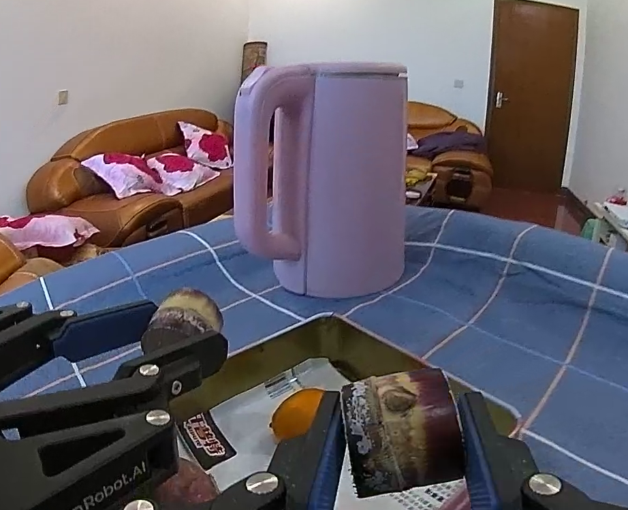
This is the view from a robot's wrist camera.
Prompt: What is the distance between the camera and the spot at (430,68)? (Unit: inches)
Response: I'd estimate 149.3 inches.

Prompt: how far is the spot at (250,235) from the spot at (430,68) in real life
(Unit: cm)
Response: That's roughly 409.5 centimetres.

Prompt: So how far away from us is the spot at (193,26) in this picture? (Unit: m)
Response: It's 3.382 metres away.

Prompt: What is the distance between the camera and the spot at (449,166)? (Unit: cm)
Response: It's about 307.9 centimetres away.

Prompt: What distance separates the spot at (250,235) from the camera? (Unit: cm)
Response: I'd say 34.0 centimetres.

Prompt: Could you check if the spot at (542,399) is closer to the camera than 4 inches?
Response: No.

